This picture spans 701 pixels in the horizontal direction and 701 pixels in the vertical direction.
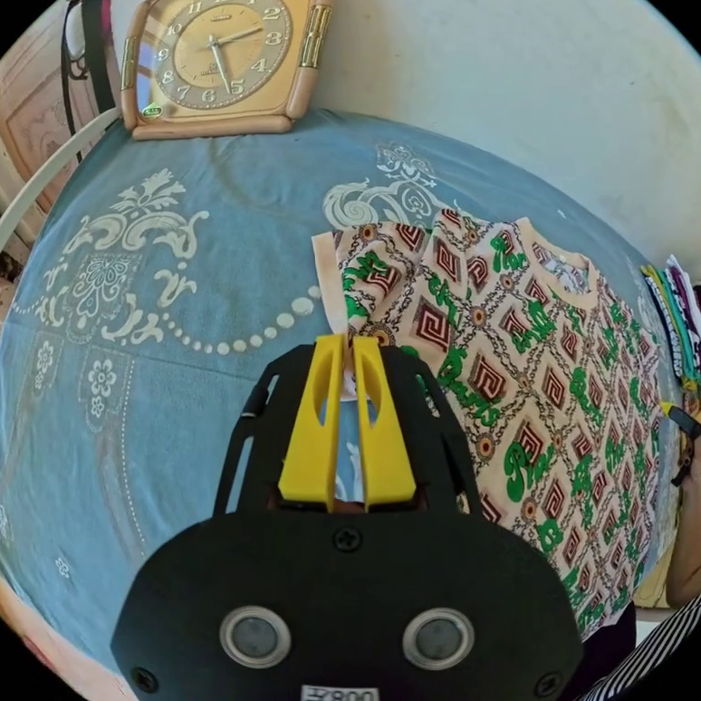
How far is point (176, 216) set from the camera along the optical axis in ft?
0.83

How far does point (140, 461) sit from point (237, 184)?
13.67 inches

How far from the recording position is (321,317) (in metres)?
0.24

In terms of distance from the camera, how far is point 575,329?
297mm

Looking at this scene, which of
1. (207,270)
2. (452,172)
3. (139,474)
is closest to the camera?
(139,474)

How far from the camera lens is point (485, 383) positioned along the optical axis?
244 mm

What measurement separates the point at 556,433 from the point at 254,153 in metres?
0.58

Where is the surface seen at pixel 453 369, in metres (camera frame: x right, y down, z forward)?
(0.103, 0.020, 0.242)

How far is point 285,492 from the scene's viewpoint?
0.200ft

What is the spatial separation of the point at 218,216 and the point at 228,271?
3.54 inches

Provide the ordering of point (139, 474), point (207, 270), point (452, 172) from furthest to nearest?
point (452, 172) → point (207, 270) → point (139, 474)

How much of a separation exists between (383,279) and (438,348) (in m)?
0.09

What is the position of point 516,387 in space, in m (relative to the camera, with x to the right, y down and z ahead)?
(0.187, 0.042, 0.249)

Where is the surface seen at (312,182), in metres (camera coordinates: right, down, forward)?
(-0.051, -0.229, 0.301)

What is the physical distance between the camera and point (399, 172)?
13.36 inches

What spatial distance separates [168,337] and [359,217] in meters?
0.25

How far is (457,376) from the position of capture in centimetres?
24.1

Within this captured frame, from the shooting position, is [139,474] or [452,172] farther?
[452,172]

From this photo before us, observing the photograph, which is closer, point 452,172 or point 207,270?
point 207,270

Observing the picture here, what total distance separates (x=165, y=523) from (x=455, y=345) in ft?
1.06

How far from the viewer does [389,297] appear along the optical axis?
0.804ft

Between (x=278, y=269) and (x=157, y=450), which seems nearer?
(x=157, y=450)

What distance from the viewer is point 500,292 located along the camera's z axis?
288 mm
